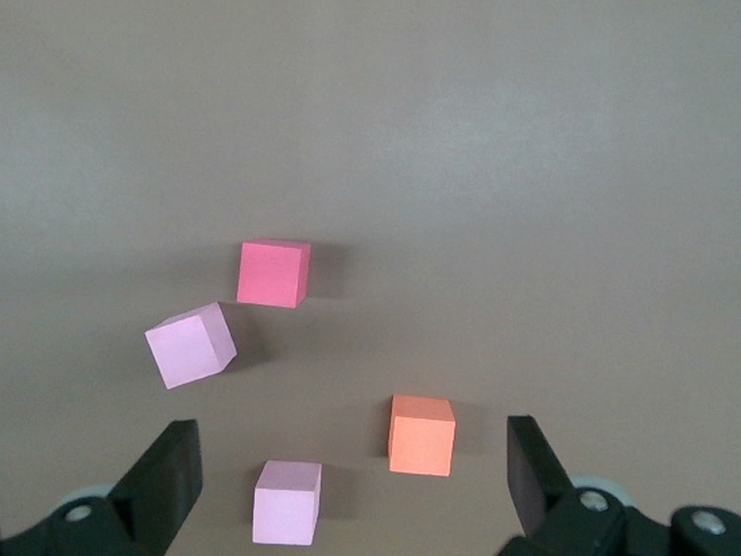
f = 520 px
Operator: The pink cube at (x=193, y=348) — how wide is it in reality?
Robot: ~78 mm.
Operator: how wide the orange block at (x=421, y=422) is?
Robot: ~66 mm.
